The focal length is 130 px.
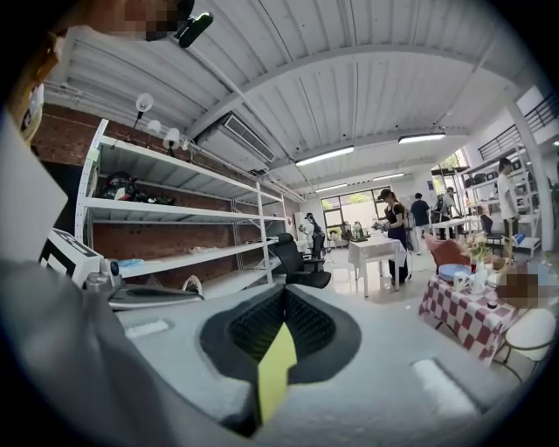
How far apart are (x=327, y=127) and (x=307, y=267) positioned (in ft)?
8.756

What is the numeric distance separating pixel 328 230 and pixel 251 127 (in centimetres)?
492.0

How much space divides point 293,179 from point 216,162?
311.0 cm

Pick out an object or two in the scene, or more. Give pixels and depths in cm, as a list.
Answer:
- brick wall [175,239]: 139.4 cm

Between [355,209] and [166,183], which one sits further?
[355,209]

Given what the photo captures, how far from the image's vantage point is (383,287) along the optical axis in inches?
70.09

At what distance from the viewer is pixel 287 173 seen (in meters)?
4.169

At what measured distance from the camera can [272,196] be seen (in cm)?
269.4

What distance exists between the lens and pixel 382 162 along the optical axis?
371.7 cm

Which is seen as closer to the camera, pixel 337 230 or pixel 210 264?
pixel 210 264

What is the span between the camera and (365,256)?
1688 mm

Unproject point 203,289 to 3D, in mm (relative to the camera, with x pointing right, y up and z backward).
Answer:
(-934, -831, -1335)

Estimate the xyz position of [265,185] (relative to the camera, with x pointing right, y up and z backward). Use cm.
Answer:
(-50.7, 100.5, -378.5)

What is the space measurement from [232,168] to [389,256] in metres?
3.126

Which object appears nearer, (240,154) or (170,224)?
(170,224)

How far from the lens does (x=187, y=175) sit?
1222 mm

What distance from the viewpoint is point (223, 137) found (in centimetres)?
166.1

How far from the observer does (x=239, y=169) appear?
8.498 feet
